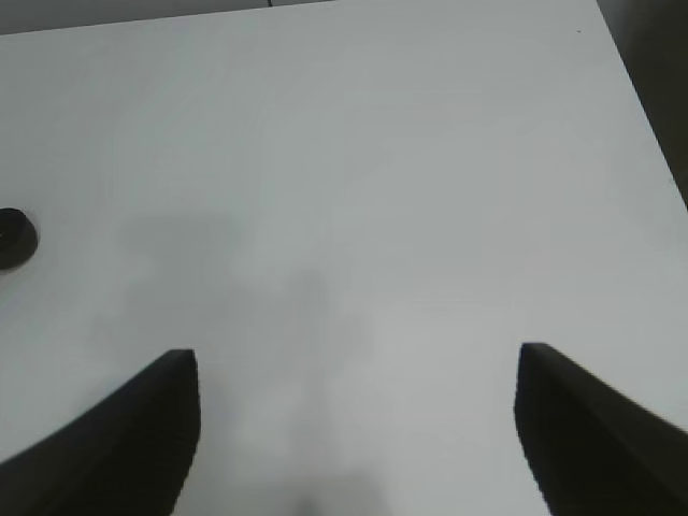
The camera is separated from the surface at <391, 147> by 48 cm.
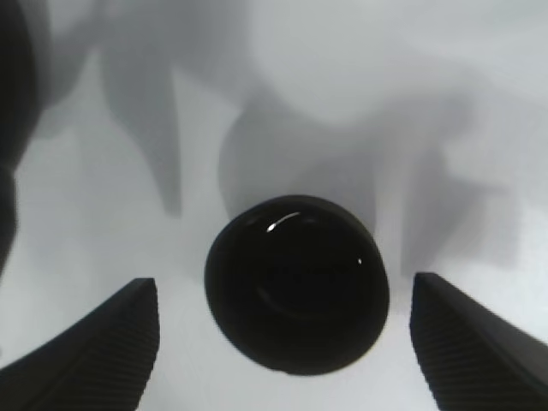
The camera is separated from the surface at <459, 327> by 9 cm.
